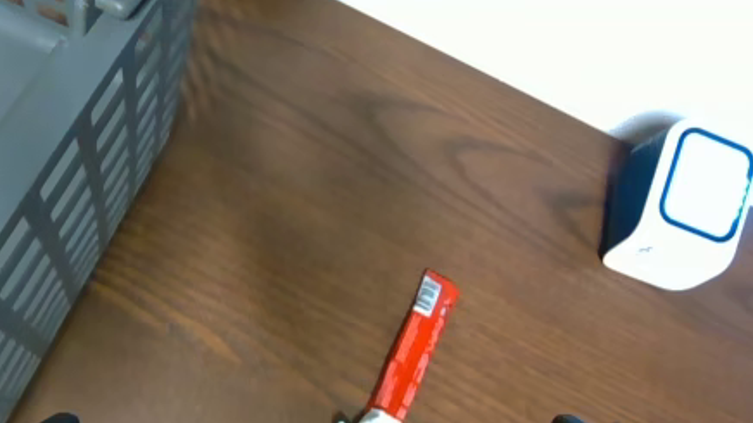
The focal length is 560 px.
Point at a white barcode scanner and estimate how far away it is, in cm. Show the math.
Location: (677, 206)
Opposite edges: (654, 283), (702, 127)
Apparent size = sqrt((702 - 654)**2 + (283 - 127)**2) = 163 px
Actual size ~ 13.7 cm
Distance from the camera = focal length * actual size / apparent size = 560 * 13.7 / 163 = 47.1 cm
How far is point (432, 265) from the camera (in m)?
0.469
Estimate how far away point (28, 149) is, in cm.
14.7
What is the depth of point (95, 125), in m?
0.224
